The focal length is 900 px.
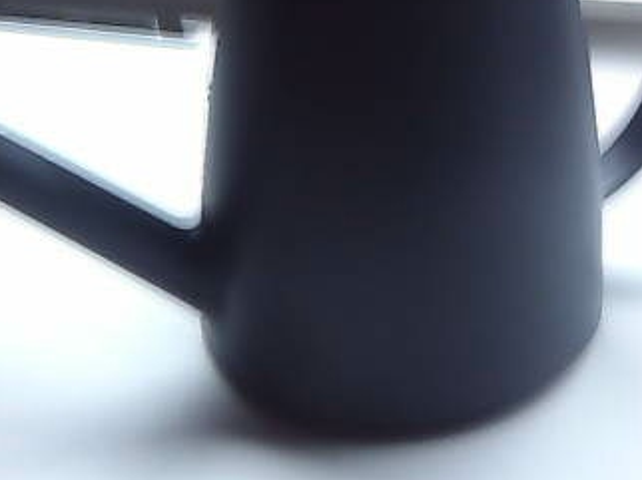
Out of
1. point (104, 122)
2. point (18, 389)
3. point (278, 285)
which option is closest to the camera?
point (278, 285)

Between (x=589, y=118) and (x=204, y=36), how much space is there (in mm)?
365

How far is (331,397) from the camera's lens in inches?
11.51

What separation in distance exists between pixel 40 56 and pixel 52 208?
34.4 centimetres

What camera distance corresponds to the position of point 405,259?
26.8 cm

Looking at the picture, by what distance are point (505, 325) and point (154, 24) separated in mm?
428

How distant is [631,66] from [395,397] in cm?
31.2

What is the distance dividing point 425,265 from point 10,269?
0.20m

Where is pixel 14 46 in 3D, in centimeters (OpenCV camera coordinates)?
(-20.5, -13.0, 59.7)

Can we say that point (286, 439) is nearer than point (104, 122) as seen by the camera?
Yes

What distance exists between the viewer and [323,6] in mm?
238

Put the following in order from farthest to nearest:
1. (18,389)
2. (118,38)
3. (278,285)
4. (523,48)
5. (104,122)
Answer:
1. (118,38)
2. (104,122)
3. (18,389)
4. (278,285)
5. (523,48)

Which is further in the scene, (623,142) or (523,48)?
(623,142)

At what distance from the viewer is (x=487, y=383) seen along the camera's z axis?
0.960ft

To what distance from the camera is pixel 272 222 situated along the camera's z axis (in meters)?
0.27

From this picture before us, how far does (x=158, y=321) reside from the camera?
352 millimetres

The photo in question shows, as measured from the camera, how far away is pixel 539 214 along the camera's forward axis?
27.6 centimetres

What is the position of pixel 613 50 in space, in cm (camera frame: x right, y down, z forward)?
(17.2, -11.2, 53.7)

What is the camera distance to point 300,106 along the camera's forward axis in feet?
0.83

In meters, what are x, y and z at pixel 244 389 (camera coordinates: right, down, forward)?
(-0.026, 0.051, 0.313)

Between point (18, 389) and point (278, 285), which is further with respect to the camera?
point (18, 389)

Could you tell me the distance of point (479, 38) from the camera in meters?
0.24

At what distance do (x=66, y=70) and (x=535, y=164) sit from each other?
0.38 m
